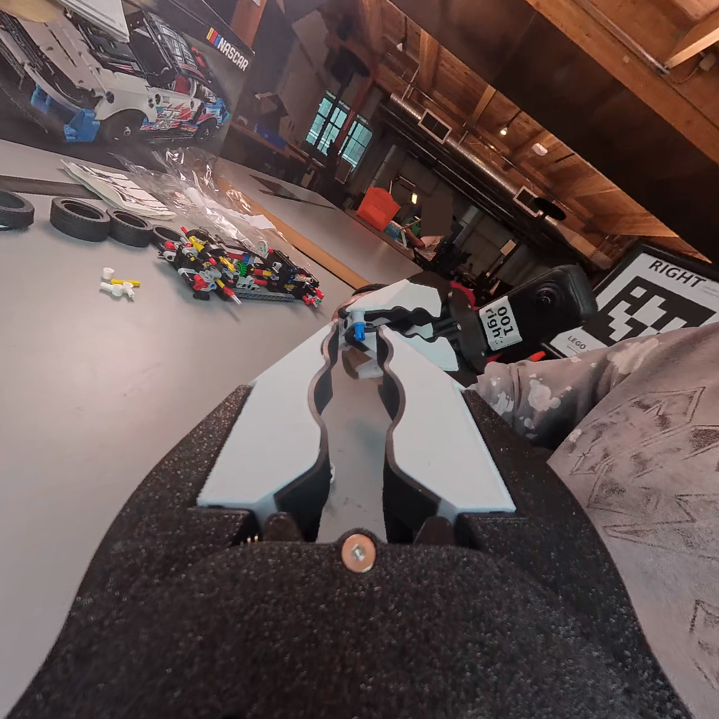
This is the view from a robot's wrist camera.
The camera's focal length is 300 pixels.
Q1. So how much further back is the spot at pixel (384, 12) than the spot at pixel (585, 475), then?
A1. About 420.3 centimetres

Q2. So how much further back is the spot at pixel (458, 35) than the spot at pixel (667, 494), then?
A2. About 300.2 centimetres

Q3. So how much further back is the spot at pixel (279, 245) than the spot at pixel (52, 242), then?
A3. About 34.1 centimetres

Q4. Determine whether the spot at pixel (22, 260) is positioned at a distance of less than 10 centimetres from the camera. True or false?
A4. False

